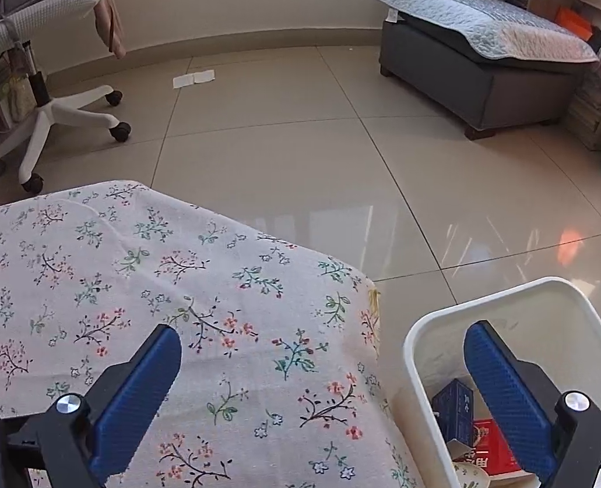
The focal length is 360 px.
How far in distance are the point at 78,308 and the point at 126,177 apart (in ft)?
2.175

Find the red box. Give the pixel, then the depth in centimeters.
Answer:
(491, 447), 35.5 centimeters

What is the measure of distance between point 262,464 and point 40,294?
0.931ft

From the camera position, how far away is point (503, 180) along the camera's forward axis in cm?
83.6

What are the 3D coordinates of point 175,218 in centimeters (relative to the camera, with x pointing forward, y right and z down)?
(40.1, -14.5, -2.9)

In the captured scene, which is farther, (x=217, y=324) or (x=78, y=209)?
(x=78, y=209)

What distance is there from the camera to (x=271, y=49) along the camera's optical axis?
148.9 centimetres

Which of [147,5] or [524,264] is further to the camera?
[147,5]

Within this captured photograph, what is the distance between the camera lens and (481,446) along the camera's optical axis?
363mm

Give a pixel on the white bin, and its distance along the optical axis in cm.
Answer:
[534, 310], 33.1 cm

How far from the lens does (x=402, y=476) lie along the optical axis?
0.212m

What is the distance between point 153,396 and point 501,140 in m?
1.167

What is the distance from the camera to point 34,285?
0.313 metres

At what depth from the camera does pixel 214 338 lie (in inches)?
10.93

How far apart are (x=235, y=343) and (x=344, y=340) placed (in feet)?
0.280

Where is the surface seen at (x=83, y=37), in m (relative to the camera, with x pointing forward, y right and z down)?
(1.277, -1.061, -0.966)

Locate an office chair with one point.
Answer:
[50, 11]

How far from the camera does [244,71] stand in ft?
4.267

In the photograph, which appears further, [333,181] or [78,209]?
[333,181]

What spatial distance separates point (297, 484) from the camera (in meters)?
0.197
